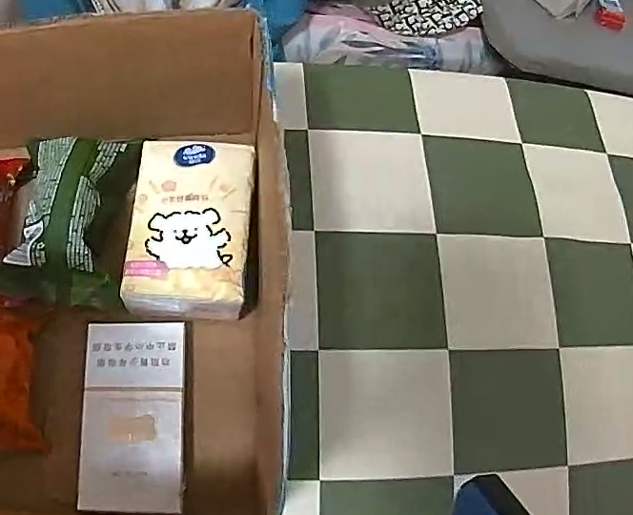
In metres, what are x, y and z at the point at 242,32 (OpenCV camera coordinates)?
(-0.036, -0.123, 0.304)

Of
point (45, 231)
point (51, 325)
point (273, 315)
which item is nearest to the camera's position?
point (273, 315)

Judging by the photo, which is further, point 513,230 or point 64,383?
point 513,230

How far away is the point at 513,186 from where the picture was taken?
0.40 meters

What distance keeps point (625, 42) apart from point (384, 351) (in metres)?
0.89

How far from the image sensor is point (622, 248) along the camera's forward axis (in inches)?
15.67

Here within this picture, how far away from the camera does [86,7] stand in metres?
0.88

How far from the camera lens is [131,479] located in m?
0.28

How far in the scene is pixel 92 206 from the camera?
12.12 inches

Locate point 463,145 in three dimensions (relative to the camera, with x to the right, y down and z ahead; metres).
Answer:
(0.107, -0.081, 0.411)

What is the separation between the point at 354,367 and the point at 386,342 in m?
0.03

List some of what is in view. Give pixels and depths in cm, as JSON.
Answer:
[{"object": "checkered worktop", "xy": [499, 274], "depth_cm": 37.7}]

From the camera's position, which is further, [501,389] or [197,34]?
[501,389]

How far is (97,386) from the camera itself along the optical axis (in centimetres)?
29.5

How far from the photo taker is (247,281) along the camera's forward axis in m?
0.33

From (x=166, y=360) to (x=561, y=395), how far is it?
0.25 metres

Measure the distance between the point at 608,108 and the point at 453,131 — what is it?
160 mm

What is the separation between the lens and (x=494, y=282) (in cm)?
37.4
